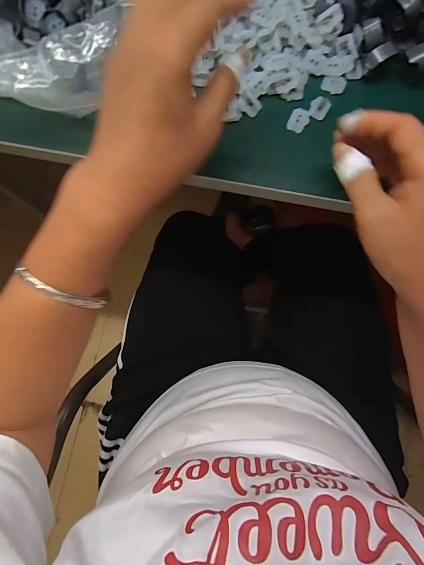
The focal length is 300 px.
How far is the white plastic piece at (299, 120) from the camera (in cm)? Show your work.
Edge pixels: (305, 109), (294, 133)
Physical size ≈ 2.5 cm
Size in pixels = √((305 - 294)² + (133 - 109)²) = 26 px
Distance = focal length × physical size / size in pixels = 300 × 2.5 / 26 = 28.8 cm
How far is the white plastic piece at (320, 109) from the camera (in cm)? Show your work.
Edge pixels: (325, 97), (312, 118)
Physical size ≈ 2.3 cm
Size in pixels = √((325 - 312)² + (118 - 97)²) = 25 px
Distance = focal length × physical size / size in pixels = 300 × 2.3 / 25 = 27.6 cm
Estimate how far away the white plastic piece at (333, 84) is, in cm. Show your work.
Edge pixels: (320, 85), (346, 85)
Physical size ≈ 2.6 cm
Size in pixels = 346 - 320 = 26 px
Distance = focal length × physical size / size in pixels = 300 × 2.6 / 26 = 30.0 cm
